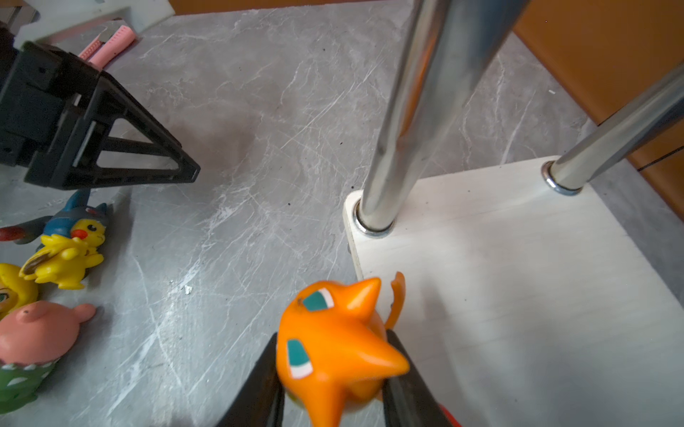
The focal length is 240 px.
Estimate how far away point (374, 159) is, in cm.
11.4
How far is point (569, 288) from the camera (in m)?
0.155
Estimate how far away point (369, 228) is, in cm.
16.1
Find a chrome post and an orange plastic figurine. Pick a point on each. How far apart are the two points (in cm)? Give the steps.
Chrome post: pixel (459, 31), depth ≈ 6.1 cm
Orange plastic figurine: pixel (336, 358), depth ≈ 6.5 cm
Difference in the image plane ≈ 8.6 cm
Depth difference = 6.5 − 6.1 = 0.4 cm
Straight-line distance = √(difference in the image plane² + depth difference²) = √(8.6² + 0.4²) = 8.6 cm
